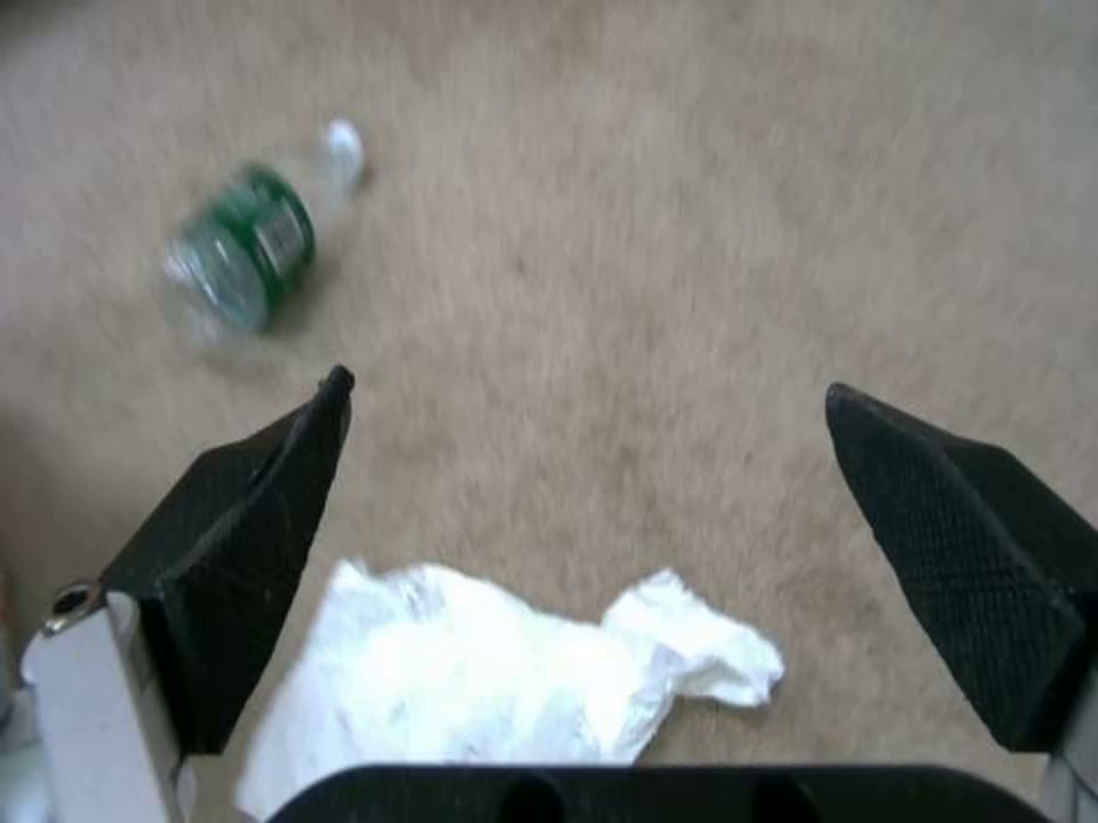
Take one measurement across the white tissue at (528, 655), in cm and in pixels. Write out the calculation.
Real size ≈ 18.0 cm
Edge pixels: (276, 694), (742, 623)
Apparent size = sqrt((742 - 276)^2 + (694 - 623)^2) = 471 px
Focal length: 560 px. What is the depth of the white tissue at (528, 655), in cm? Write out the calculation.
Distance from the camera = focal length * real size / apparent size = 560 * 18.0 / 471 = 21.4 cm
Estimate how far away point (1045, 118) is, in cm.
41.8
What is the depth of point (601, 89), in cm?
43.6
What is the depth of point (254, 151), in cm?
39.5
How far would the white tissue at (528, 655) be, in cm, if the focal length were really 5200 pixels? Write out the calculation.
Distance from the camera = focal length * real size / apparent size = 5200 * 18.0 / 471 = 198.7 cm
